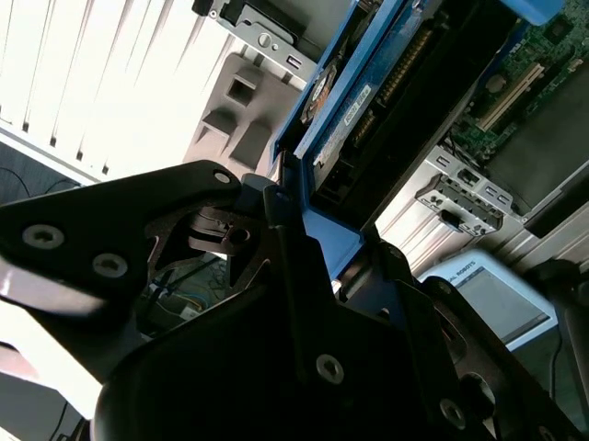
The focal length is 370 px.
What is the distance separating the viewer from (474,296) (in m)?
0.56

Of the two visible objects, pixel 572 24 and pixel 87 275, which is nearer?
pixel 87 275

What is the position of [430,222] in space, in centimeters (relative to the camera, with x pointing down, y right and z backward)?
(0.6, 20.3, -53.8)

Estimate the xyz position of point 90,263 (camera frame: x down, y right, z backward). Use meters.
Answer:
(0.008, -0.038, -0.068)

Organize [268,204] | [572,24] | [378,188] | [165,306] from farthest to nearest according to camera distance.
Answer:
[165,306]
[572,24]
[378,188]
[268,204]

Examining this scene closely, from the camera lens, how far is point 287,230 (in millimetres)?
98

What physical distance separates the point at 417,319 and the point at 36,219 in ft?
0.29

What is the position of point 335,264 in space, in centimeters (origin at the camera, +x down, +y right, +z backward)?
(1.8, 1.6, -14.1)

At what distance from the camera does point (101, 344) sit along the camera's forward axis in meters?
0.07

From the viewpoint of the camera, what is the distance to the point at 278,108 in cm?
46.1

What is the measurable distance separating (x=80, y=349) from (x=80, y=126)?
0.53 metres

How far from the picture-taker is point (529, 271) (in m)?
0.56

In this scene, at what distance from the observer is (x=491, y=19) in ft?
0.35

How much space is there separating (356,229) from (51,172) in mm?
1734

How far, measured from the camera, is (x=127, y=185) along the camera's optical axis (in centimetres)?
9.1

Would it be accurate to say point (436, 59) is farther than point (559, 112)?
No

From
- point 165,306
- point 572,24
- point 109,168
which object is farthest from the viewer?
point 165,306

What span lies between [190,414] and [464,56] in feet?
0.40

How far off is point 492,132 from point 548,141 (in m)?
0.07

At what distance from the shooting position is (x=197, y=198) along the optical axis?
9.9cm

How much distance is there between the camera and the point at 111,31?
436mm

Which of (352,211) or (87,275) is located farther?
(352,211)
